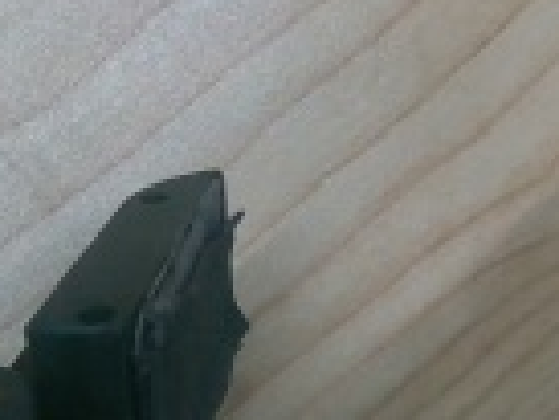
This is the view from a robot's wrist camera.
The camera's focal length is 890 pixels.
Q: How far off is the surface at x=336, y=161 from whoever took this picture?
A: 0.119 metres
Q: Is the gap between the camera and the surface at x=344, y=108 smaller than 0.08 metres? Yes or no?
A: no
Q: What's the camera depth reading for the surface at x=344, y=332?
A: 0.113 metres
Q: The surface at x=112, y=132 is how far from the camera?
A: 0.119 metres
